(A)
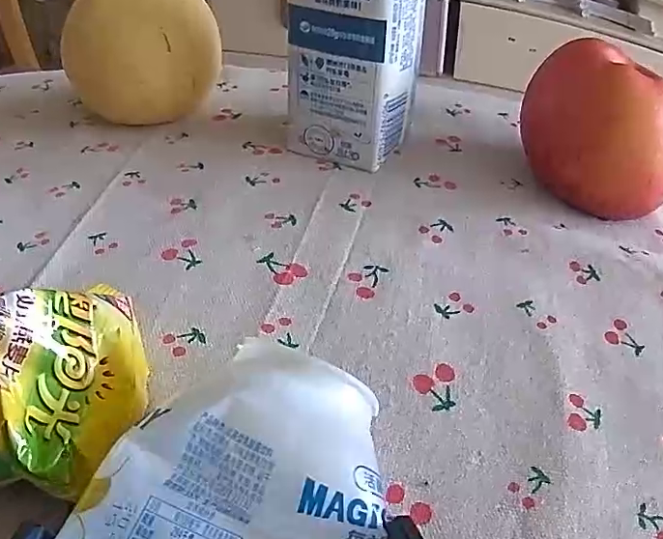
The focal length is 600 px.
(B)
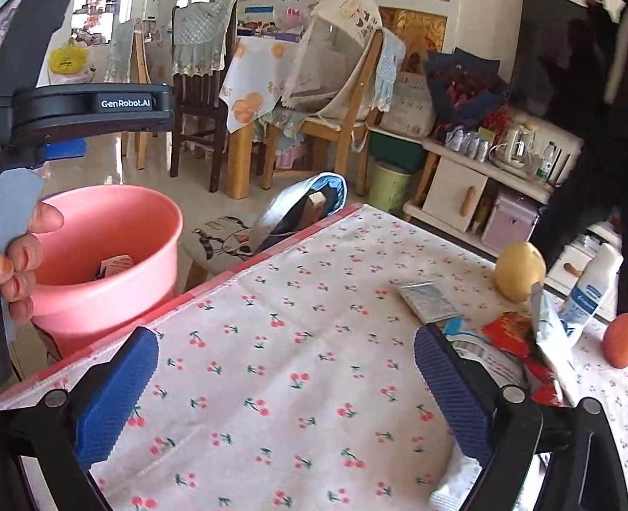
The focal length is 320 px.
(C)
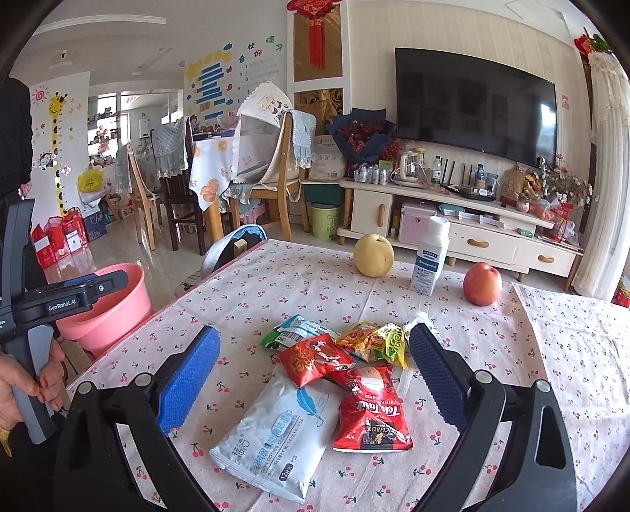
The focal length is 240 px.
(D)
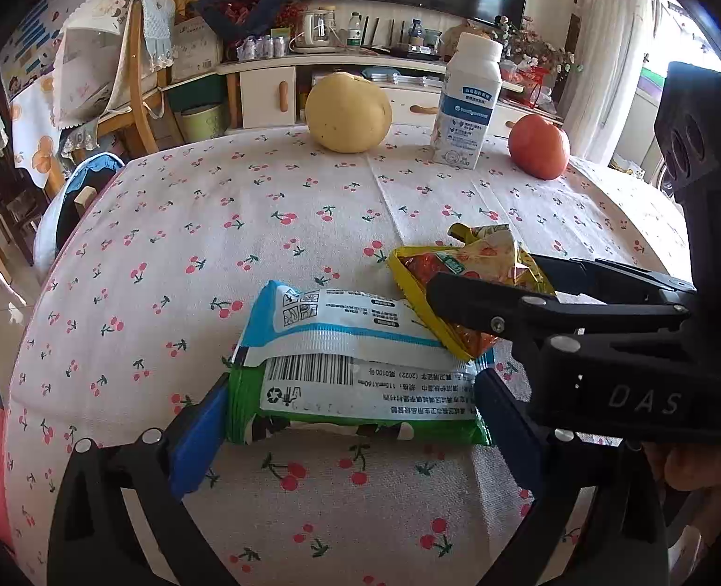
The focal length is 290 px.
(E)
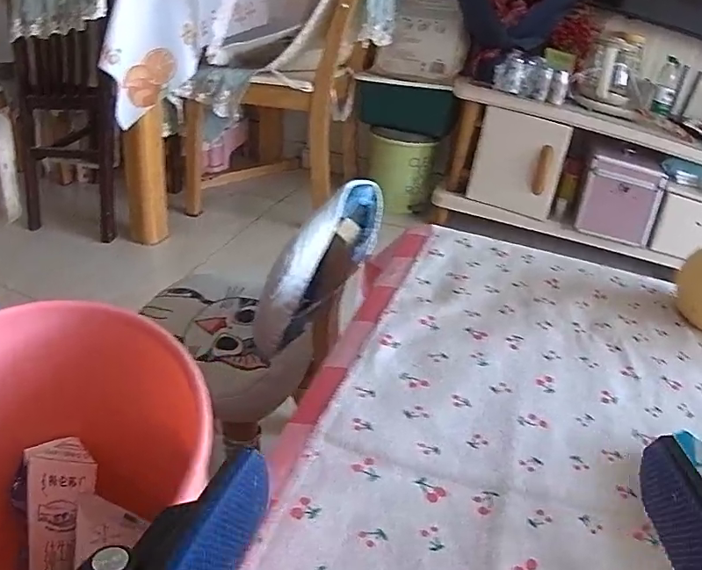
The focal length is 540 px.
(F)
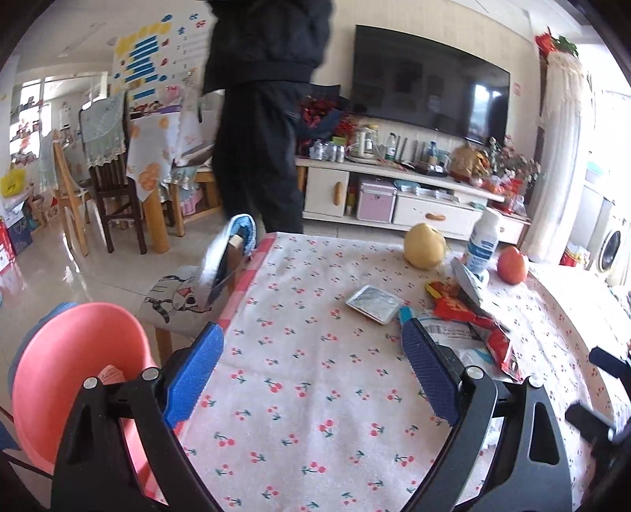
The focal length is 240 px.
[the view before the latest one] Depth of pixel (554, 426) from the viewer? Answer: 31.2 cm
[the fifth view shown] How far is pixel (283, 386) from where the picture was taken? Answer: 61.8 cm
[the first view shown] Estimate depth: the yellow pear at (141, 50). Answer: 25.3 cm
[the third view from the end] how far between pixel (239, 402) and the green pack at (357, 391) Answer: 4.3 cm
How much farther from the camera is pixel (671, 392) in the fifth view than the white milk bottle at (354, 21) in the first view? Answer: 12.7 cm
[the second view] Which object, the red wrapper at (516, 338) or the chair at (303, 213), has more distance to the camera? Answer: The chair
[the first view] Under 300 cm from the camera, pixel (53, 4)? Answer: Yep
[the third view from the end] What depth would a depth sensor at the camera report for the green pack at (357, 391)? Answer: 9.5 cm
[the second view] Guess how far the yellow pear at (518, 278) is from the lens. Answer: 36.9 cm
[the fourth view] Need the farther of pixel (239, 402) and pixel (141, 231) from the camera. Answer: Pixel (141, 231)
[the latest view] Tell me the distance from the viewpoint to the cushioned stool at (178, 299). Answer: 56.5 cm
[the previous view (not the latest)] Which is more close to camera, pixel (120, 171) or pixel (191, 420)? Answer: Pixel (191, 420)
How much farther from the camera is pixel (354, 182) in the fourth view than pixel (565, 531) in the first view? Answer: 8.6 cm
